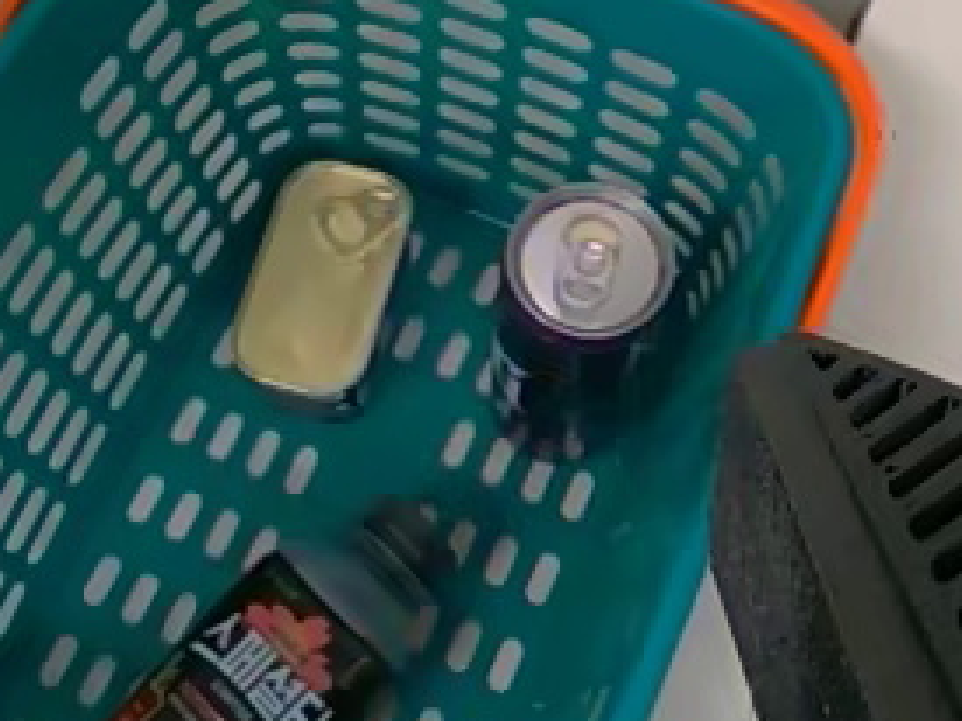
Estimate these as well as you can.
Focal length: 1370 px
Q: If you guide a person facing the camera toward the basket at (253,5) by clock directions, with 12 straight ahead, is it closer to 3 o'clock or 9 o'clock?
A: 3 o'clock
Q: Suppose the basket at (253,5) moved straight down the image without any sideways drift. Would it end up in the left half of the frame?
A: Yes
